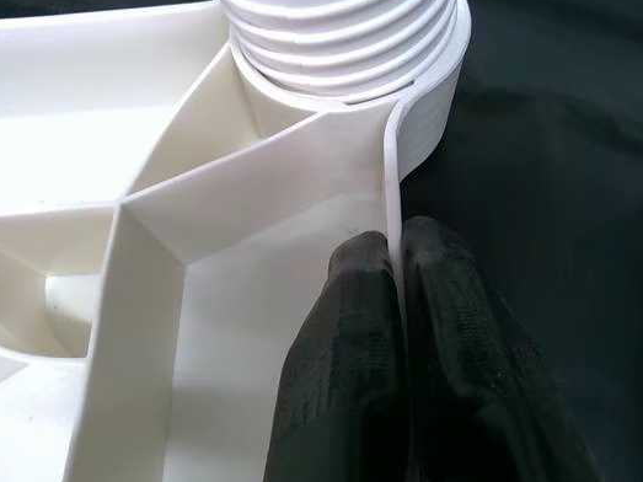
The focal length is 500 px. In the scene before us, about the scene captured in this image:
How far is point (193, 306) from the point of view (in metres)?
0.15

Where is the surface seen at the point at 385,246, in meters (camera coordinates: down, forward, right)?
(0.001, 0.088, 0.011)

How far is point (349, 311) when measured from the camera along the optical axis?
68 mm

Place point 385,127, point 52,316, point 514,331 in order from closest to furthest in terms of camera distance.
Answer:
point 514,331
point 385,127
point 52,316

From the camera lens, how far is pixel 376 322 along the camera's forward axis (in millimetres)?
66

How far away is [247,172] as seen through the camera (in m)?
0.13

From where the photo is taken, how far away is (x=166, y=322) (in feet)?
0.48

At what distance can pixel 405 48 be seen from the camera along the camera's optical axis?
0.11m

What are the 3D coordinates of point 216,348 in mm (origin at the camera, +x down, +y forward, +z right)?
(31, 147, -30)

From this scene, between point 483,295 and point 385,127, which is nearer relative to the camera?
point 483,295

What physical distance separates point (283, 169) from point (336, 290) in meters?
0.07

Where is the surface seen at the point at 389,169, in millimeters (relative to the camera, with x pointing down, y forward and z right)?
(-15, 104, 14)

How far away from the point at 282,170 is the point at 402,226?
5.1 centimetres

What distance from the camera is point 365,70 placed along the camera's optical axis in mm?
113

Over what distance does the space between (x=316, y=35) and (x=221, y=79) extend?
0.195ft

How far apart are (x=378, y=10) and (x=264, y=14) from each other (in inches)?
0.92

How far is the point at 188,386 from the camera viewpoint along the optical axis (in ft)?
0.47

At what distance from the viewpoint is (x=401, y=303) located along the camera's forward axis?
82mm

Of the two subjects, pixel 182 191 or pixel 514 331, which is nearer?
pixel 514 331

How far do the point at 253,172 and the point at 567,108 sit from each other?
10.8 centimetres

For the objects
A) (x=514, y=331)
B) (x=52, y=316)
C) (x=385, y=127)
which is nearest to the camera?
(x=514, y=331)

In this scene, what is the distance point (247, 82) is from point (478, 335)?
0.314 ft

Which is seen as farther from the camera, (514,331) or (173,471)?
(173,471)
